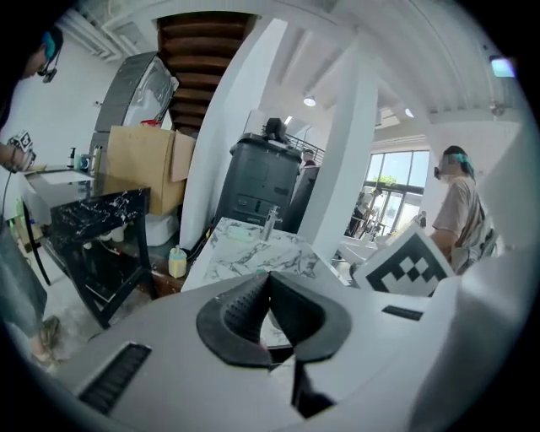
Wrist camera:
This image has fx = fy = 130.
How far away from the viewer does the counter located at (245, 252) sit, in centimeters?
Depth: 55.4 cm.

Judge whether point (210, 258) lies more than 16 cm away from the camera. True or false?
True.

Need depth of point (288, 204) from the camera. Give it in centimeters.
Its depth is about 99.9 cm.

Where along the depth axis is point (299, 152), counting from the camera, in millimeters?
The camera is 863 mm from point (299, 152).

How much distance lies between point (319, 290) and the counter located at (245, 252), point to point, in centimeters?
About 51.9 cm.

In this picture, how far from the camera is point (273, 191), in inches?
That's 36.7 in.

